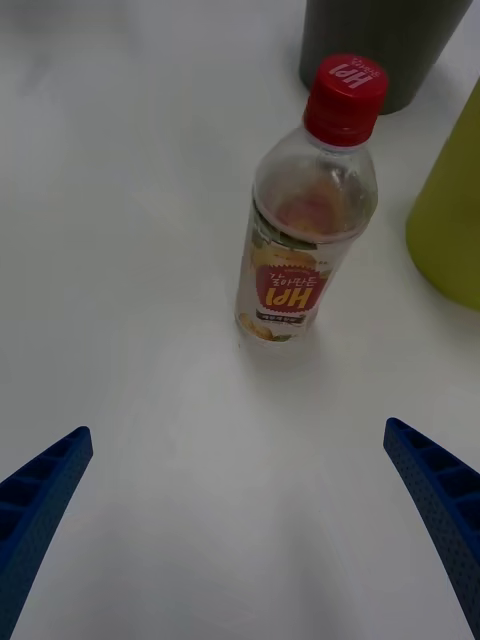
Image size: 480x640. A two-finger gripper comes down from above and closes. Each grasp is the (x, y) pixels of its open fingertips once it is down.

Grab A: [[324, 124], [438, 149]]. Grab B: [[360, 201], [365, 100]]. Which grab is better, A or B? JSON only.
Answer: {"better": "B", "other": "finger_hits_object"}

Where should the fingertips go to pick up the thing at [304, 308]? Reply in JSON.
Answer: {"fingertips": [[264, 151], [401, 155]]}

